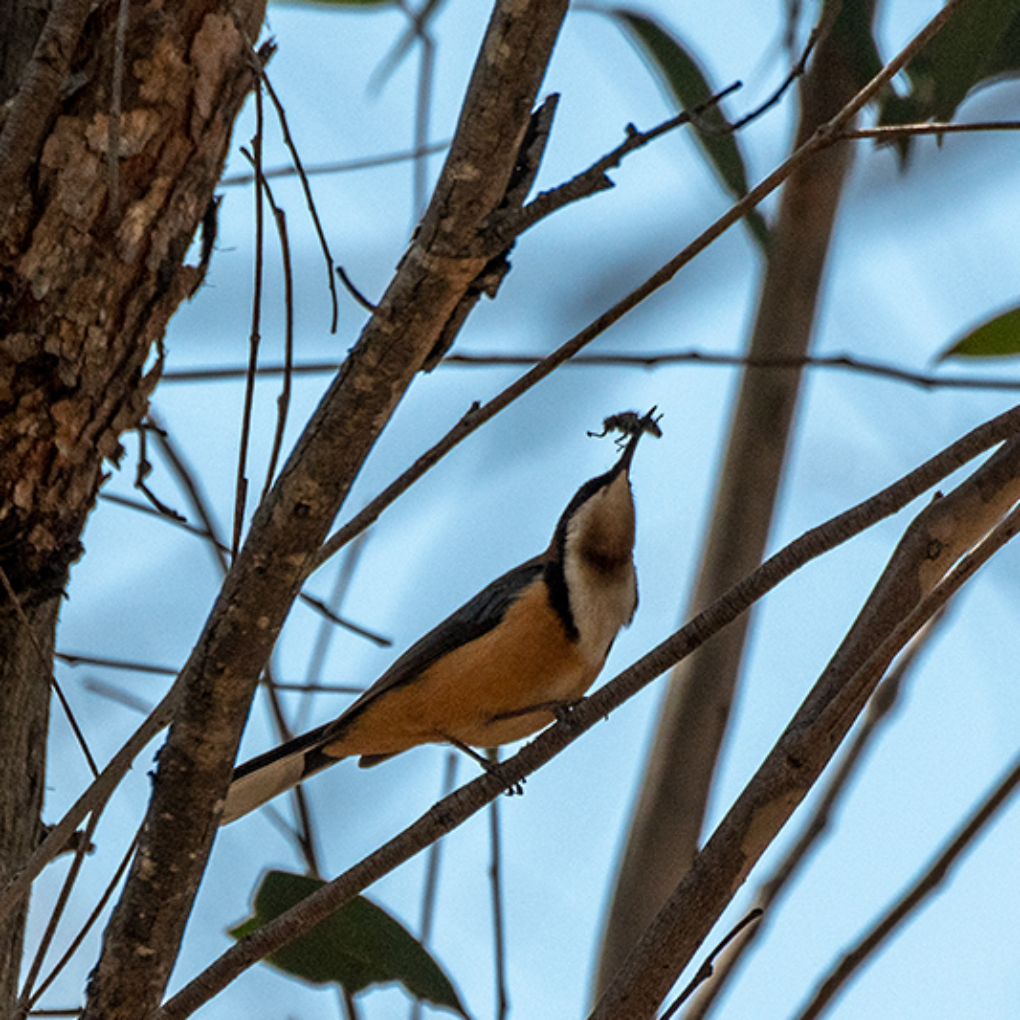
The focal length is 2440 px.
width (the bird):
39 mm
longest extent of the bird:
162 mm
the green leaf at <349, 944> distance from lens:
549 mm
